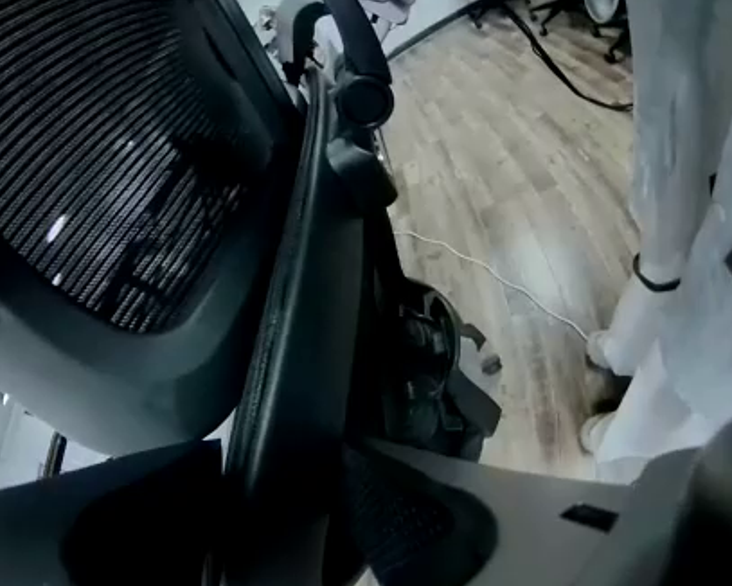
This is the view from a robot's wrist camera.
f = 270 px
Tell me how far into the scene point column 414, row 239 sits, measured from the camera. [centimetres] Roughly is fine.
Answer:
I'd say 143 cm.
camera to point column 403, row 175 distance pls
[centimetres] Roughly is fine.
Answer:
Roughly 172 cm from the viewpoint.
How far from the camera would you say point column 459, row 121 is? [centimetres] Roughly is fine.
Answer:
Roughly 166 cm.
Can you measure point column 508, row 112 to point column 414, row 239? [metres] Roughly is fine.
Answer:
They're about 1.01 m apart.
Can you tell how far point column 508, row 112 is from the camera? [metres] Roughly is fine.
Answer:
Its depth is about 1.46 m.
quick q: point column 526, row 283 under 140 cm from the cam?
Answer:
yes
